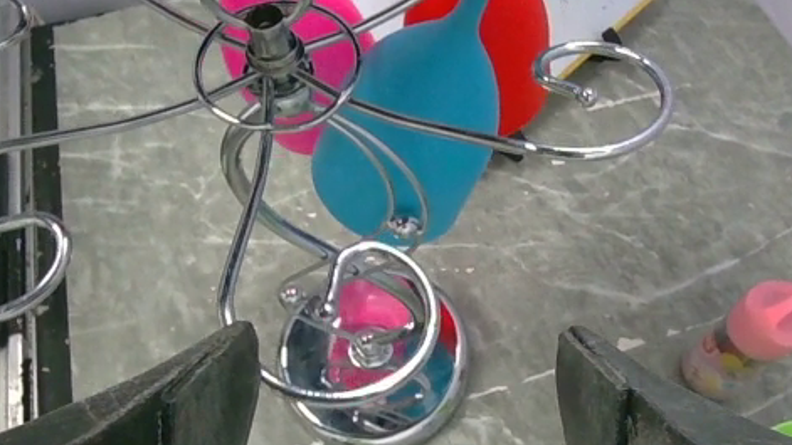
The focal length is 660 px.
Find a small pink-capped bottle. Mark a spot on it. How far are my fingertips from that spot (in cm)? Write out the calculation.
Where the fingertips would meet: at (419, 331), depth ≈ 14.9 cm
Small pink-capped bottle: at (769, 324), depth ≈ 37.8 cm
Ahead = object depth - fingertip depth = 37.8 - 14.9 = 22.9 cm
Right of the fingertips ≈ 19.6 cm
Down from the fingertips ≈ 2.2 cm
Total distance = √(ahead² + right² + down²) = √(22.9² + 19.6² + 2.2²) = 30.2 cm
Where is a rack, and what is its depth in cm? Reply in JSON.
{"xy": [377, 425], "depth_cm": 46.6}
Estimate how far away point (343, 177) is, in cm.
30.7
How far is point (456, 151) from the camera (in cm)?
27.8
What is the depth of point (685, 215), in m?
0.558
